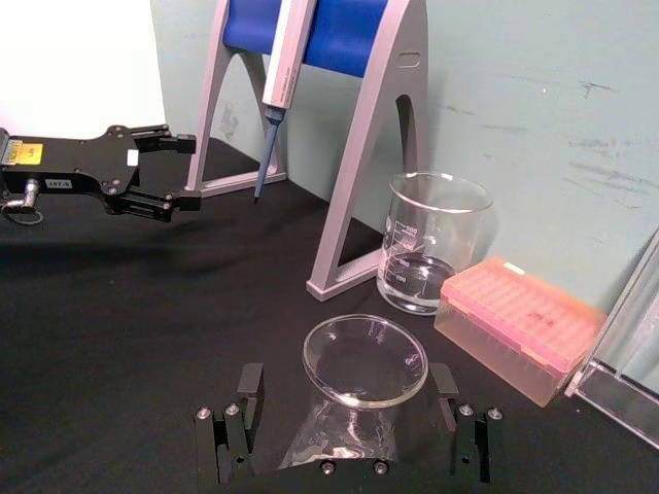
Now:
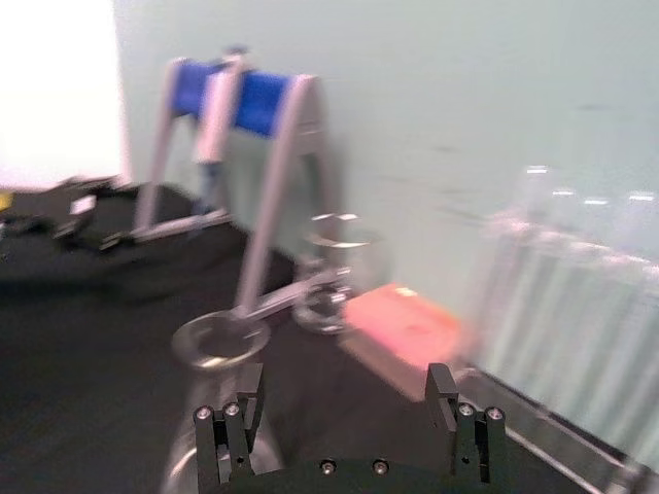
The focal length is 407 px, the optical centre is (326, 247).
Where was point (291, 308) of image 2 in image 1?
[371, 282]
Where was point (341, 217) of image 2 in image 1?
[433, 176]
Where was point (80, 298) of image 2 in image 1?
[132, 266]
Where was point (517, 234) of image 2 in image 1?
out of view
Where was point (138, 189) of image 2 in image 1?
[194, 140]
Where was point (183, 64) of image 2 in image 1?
out of view
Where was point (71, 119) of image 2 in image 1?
[109, 66]
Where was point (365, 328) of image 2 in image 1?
[470, 314]
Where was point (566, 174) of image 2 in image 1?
out of view
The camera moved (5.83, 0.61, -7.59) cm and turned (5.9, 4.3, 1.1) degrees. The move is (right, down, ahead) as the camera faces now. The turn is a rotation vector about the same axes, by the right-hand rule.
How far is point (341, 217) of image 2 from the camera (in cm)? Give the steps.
Match in image 1: (433, 176)
Lens distortion: small
With the camera's turn undone = (433, 176) rotated by (-5.9, -4.3, -1.1) degrees = (399, 218)
Parallax in x = 399 - 341 = 58 px
Pixels from centre = 399 - 326 = 73 px
Depth = (focal length * move right - pixels from centre * move ahead) / parallax = (407 * 5.83 - 73 * (-7.59)) / 58 = (2372.81 - (-554.07)) / 58 = 2926.88 / 58 = 50.5 cm
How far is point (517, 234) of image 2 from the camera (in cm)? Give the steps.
Match in image 1: out of view, so can't triangulate
Depth ≈ 33.1 cm
